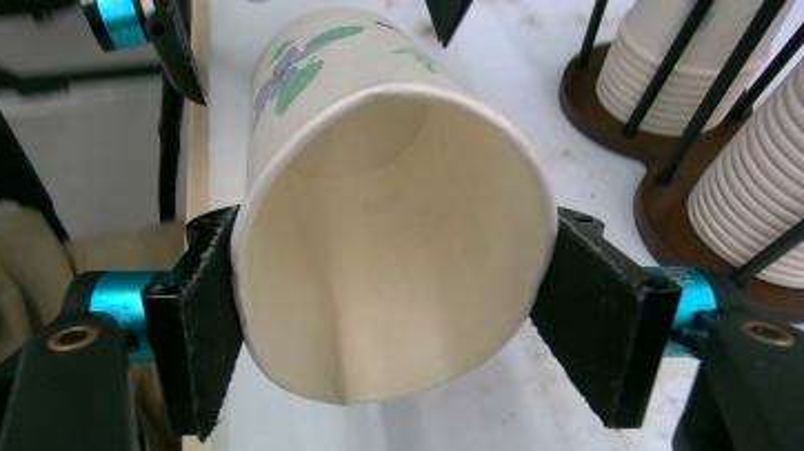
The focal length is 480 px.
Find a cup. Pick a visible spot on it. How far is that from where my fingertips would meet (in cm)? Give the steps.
Where the fingertips would meet: at (388, 303), depth: about 11.2 cm
Cup: at (392, 223), depth: about 13.0 cm
Ahead = object depth - fingertip depth = 13.0 - 11.2 = 1.8 cm
Right of the fingertips: about 0.2 cm
Down from the fingertips: about -2.0 cm
Straight-line distance = sqrt(ahead^2 + right^2 + down^2) = sqrt(1.8^2 + 0.2^2 + (-2.0)^2) = 2.7 cm
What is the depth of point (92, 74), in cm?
160.9
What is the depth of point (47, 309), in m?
0.328
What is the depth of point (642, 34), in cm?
24.8
